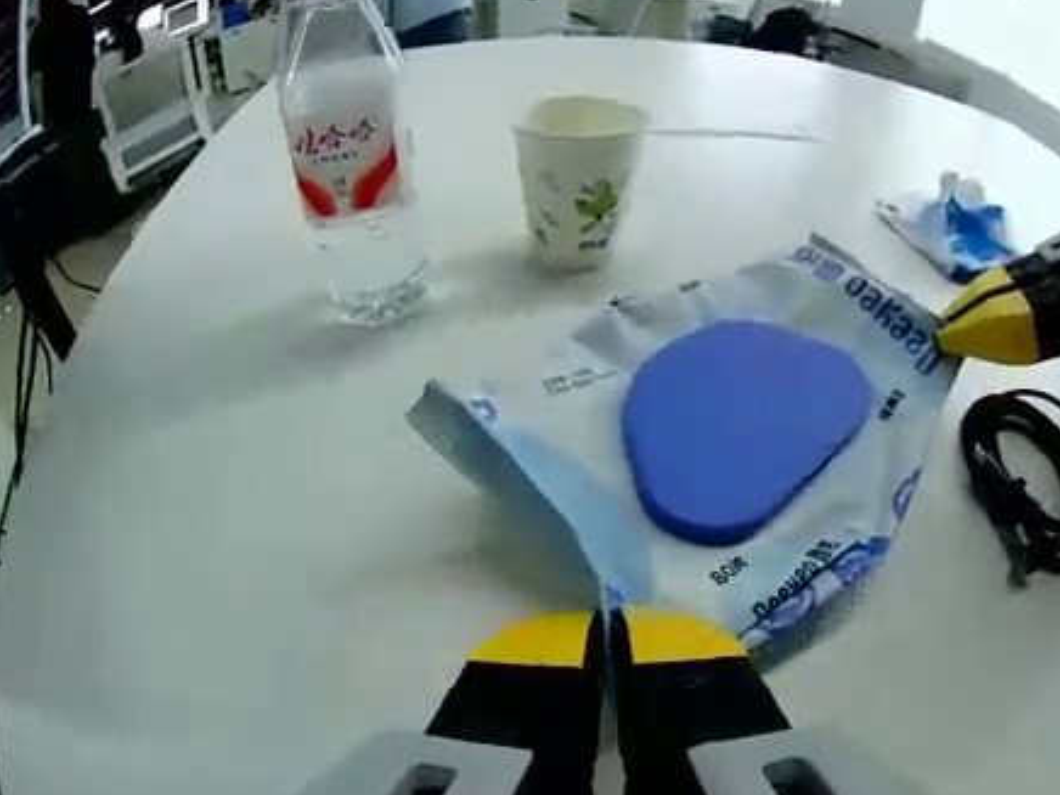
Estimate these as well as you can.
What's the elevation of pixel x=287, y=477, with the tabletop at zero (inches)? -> 0
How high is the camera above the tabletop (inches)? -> 6
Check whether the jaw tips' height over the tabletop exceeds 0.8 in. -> Yep.
